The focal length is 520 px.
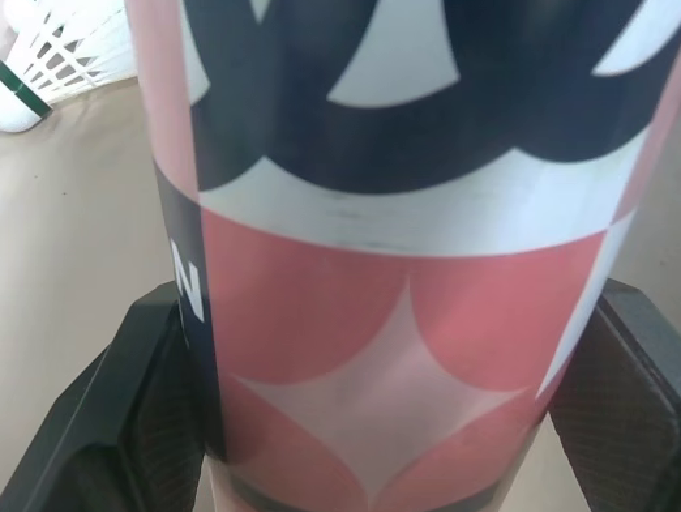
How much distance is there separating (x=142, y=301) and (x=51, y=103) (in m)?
0.18

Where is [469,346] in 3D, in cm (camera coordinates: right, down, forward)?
(1.4, 1.0, 5.5)

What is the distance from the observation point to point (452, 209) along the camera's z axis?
0.05 m

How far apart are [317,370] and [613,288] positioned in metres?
0.04

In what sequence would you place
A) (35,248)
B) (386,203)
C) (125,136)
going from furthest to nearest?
(125,136)
(35,248)
(386,203)

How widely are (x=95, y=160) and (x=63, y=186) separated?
0.02 meters

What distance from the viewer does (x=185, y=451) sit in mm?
70

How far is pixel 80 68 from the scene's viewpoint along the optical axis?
0.656 ft

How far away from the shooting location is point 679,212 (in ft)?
0.60

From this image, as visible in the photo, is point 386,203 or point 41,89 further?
point 41,89

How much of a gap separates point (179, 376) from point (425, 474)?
0.03 metres

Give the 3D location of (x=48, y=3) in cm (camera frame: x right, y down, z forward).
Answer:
(-11.4, -9.9, 19.7)

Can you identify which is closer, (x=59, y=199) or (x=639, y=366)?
(x=639, y=366)

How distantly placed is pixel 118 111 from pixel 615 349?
212 millimetres

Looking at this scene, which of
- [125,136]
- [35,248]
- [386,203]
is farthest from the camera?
[125,136]

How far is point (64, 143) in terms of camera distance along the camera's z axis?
204 mm

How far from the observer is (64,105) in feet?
0.71

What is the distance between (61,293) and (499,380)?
0.497 ft

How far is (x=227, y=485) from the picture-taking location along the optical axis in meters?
0.07

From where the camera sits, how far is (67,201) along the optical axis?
0.19 m

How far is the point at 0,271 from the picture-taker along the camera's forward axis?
0.17m

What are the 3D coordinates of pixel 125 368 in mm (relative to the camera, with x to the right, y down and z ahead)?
(-26, 14, 61)

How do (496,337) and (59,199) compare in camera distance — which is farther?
(59,199)
